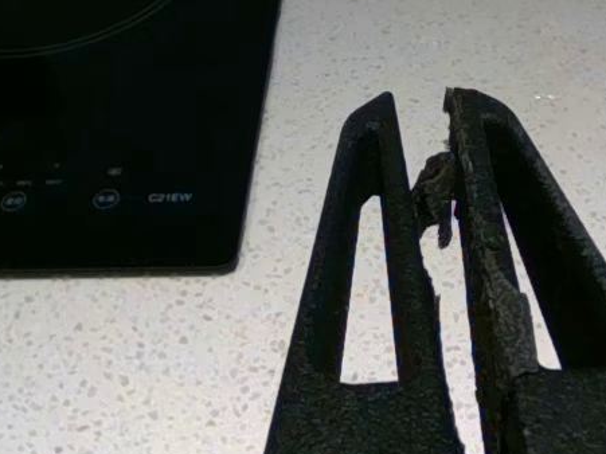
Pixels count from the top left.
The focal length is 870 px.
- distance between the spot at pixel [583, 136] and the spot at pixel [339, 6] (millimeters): 178
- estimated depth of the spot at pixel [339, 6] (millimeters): 524
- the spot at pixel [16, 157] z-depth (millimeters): 460
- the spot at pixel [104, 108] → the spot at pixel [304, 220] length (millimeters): 141
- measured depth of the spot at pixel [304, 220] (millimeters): 414
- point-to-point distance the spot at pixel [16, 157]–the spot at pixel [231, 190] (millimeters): 120
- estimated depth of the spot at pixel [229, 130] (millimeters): 454
